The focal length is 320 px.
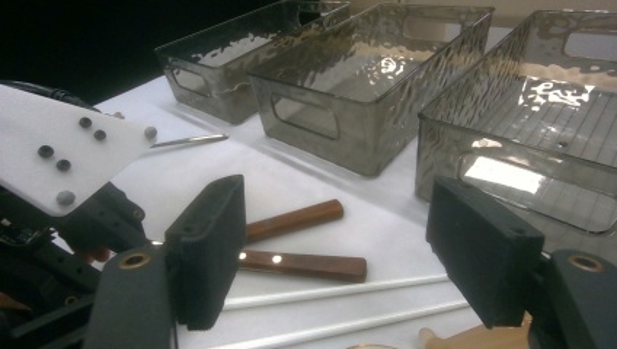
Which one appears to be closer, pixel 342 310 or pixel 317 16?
pixel 342 310

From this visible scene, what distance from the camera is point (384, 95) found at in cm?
24.4

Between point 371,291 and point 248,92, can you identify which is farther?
point 248,92

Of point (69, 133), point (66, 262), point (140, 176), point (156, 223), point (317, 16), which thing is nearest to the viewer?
point (69, 133)

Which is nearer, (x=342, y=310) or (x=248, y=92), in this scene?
(x=342, y=310)

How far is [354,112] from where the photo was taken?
24.9cm

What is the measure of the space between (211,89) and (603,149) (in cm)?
39.3

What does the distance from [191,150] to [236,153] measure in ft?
0.194

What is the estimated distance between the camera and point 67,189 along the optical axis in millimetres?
120

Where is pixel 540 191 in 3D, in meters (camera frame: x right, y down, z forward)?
(0.181, 0.013, 0.245)

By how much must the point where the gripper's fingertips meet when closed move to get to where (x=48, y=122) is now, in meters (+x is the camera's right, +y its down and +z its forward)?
(-0.110, -0.027, 0.010)

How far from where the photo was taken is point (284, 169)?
1.034ft

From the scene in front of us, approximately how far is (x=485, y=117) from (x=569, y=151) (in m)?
0.079

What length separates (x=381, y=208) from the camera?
0.258 meters

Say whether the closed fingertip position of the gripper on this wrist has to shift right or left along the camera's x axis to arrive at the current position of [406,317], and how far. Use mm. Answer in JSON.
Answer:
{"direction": "right", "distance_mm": 50}

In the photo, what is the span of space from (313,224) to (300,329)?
0.267ft

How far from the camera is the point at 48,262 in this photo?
148 mm

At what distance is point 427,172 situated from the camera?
237 mm

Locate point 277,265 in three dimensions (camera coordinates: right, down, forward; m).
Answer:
(-0.021, 0.062, 0.217)

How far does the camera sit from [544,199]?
23.9 centimetres

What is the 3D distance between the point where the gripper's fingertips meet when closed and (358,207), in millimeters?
155

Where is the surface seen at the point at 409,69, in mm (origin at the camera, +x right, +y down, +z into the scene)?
(144, -150, 449)

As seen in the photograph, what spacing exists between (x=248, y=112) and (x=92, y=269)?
0.272 meters

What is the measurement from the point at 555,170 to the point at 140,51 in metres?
0.701

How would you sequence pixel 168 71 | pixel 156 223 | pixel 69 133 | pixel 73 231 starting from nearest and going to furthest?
pixel 69 133 < pixel 73 231 < pixel 156 223 < pixel 168 71

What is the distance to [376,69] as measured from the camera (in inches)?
18.28

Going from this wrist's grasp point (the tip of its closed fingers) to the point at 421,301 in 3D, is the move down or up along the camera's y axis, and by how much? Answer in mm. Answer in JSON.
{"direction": "down", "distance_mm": 72}
